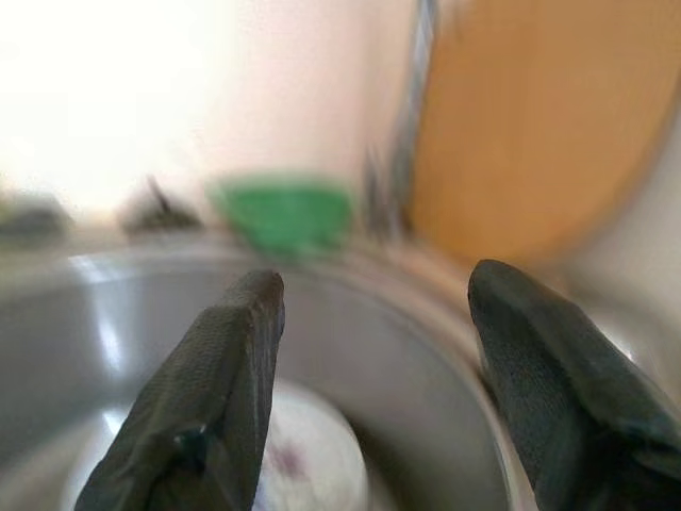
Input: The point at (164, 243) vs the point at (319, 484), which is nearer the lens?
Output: point at (319, 484)
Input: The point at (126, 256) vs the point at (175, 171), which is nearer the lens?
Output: point at (126, 256)
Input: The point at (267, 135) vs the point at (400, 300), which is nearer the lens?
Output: point at (400, 300)
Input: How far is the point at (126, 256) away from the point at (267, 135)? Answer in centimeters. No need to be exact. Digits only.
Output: 19
